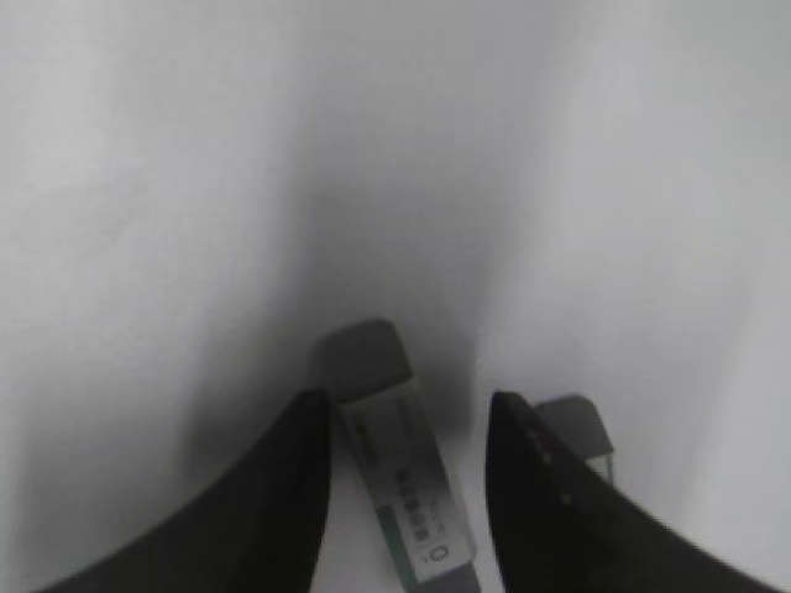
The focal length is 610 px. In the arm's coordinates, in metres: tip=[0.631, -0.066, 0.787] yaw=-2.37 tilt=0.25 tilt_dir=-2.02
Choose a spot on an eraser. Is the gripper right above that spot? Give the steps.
Eraser: at (402, 475)
Going straight down, the gripper lands at: (407, 434)
Error right in the image ~ -0.001 m
Error up in the image ~ -0.007 m
Image right, in the arm's axes = (cos(yaw), sin(yaw)) = (cos(-2.37), sin(-2.37)) = (-0.717, -0.697)
Image up, in the arm's axes = (-sin(yaw), cos(yaw)) = (0.697, -0.717)
Move = error right * image right + error up * image up = -0.001 * (-0.717, -0.697) + (-0.007) * (0.697, -0.717) = (-0.004, 0.006) m
Target = tip + move = (0.631, -0.066) + (-0.004, 0.006) = (0.627, -0.060) m
Length of the move = sqrt((-0.004)**2 + 0.006**2) = 0.007 m
Lined up (within 0.02 m)? 0.007 < 0.02, so yes
